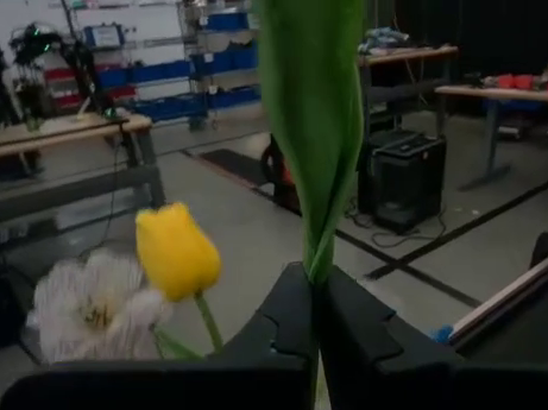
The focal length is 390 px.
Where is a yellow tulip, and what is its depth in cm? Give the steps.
Location: (178, 254)
Edges: (159, 210), (195, 294)
Size in pixels = sqrt((195 - 159)**2 + (294 - 210)**2) = 91 px
Real size ~ 4.4 cm
Depth = focal length * real size / size in pixels = 390 * 4.4 / 91 = 18.9 cm
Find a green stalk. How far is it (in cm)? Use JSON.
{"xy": [200, 298], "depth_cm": 19.0}
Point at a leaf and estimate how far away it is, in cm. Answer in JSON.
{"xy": [310, 33], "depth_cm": 7.4}
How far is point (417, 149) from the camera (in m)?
2.444
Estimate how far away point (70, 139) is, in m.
2.065
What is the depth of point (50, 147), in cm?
202.8
